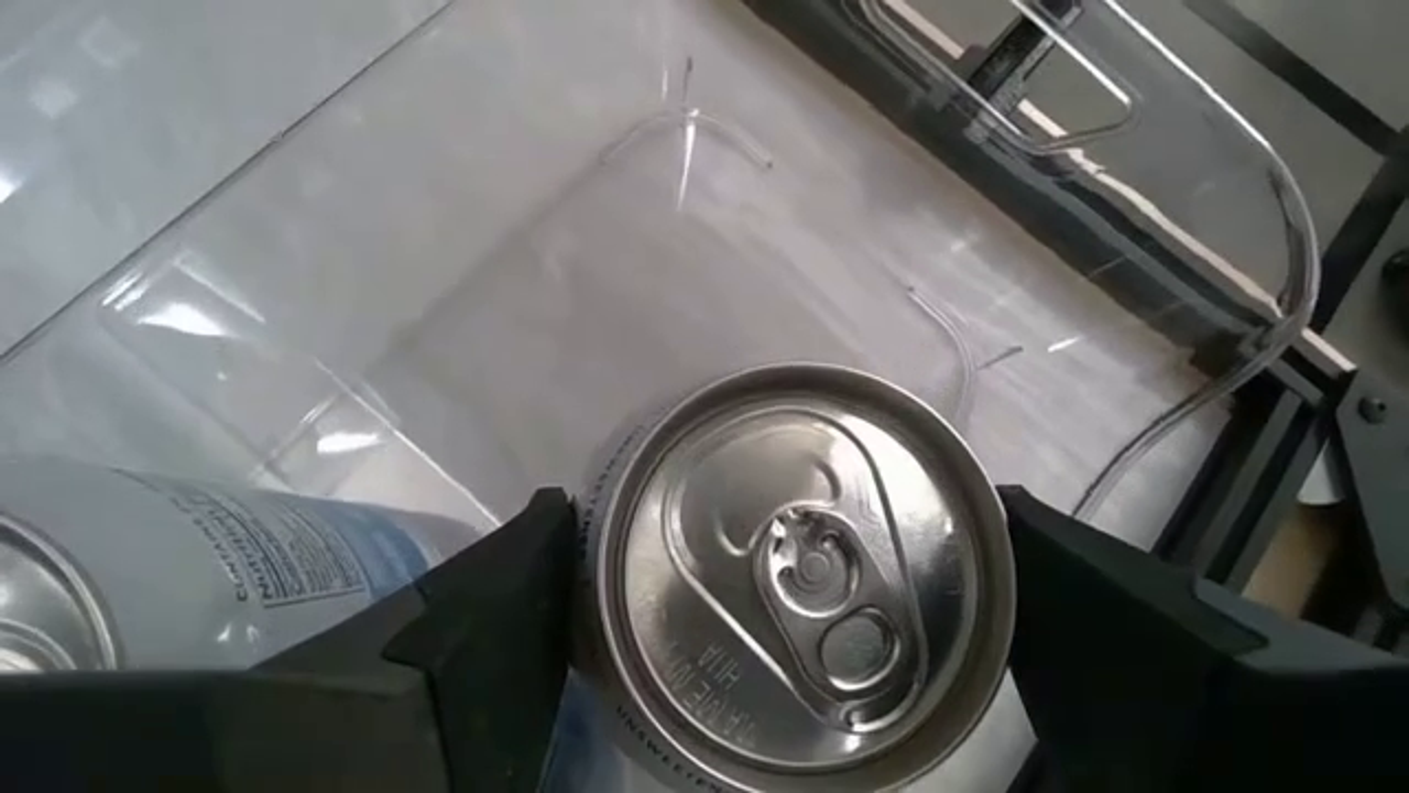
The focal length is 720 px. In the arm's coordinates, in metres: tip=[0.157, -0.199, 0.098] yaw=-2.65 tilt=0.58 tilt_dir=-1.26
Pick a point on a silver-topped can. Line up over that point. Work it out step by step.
Silver-topped can: pixel (798, 578)
Going straight down, the gripper lands at: (785, 519)
Error right in the picture ≈ -0.003 m
Error up in the picture ≈ -0.008 m
Picture right, in the arm's axes = (cos(yaw), sin(yaw)) = (cos(-2.65), sin(-2.65)) = (-0.882, -0.472)
Picture up, in the arm's axes = (-sin(yaw), cos(yaw)) = (0.472, -0.882)
Move = error right × picture right + error up × picture up = -0.003 × (-0.882, -0.472) + (-0.008) × (0.472, -0.882) = (-0.001, 0.008) m
Goal = tip + move = (0.157, -0.199) + (-0.001, 0.008) = (0.156, -0.191) m
Distance to move = √((-0.001)² + 0.008²) = 0.008 m
Lined up before moving (within 0.02 m)? 0.008 < 0.02, so yes
